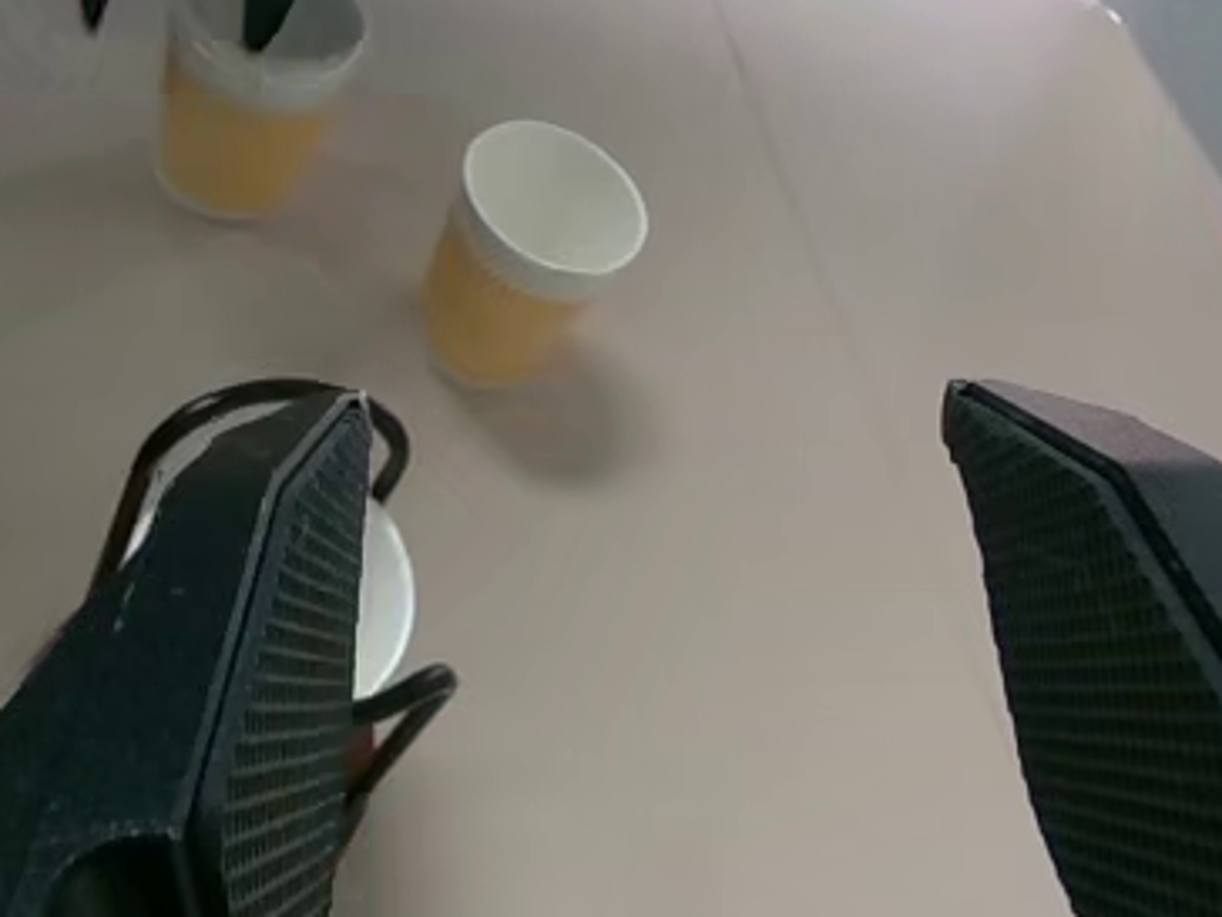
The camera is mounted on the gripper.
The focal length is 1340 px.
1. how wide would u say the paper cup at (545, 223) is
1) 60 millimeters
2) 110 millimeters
1) 60 millimeters
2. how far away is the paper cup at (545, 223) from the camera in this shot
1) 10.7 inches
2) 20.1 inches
2) 20.1 inches
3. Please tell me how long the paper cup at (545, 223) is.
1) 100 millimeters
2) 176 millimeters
1) 100 millimeters
